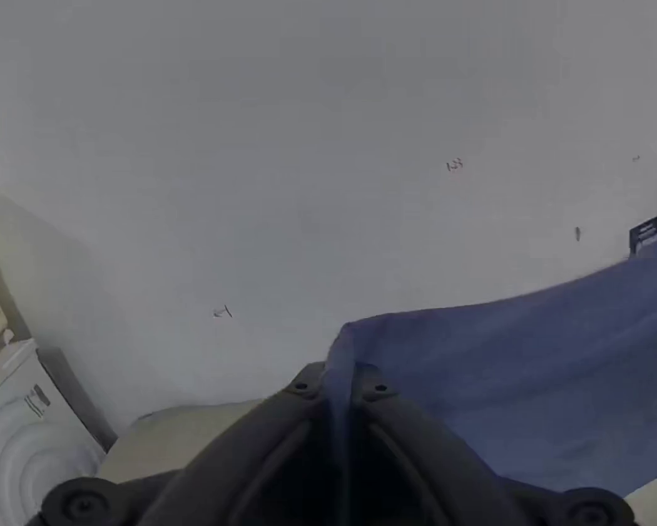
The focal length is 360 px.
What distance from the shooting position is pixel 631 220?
824mm

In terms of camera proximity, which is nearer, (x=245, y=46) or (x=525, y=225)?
(x=245, y=46)

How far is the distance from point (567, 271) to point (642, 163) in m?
0.425

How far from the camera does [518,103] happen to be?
708 mm

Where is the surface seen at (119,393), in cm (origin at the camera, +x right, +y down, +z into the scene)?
(-67.3, 43.8, 98.5)

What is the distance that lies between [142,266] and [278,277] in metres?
0.354

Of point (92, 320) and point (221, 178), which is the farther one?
point (92, 320)

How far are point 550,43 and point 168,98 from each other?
0.937 metres

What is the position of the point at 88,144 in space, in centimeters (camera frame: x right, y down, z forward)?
(-59.7, -27.1, 71.5)

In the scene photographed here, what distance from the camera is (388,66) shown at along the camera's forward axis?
0.678m

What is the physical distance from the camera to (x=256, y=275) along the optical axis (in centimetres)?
84.2

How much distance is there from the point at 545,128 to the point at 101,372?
1.452 m

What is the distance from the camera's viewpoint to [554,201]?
2.614ft

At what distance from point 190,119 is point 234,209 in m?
0.229

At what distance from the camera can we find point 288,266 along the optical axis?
835 millimetres

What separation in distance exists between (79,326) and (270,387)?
0.604m

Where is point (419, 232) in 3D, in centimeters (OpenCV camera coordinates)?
(21.4, -6.9, 81.3)

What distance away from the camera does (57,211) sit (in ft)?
2.539

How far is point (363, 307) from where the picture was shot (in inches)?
34.49

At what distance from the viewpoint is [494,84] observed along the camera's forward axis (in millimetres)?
692
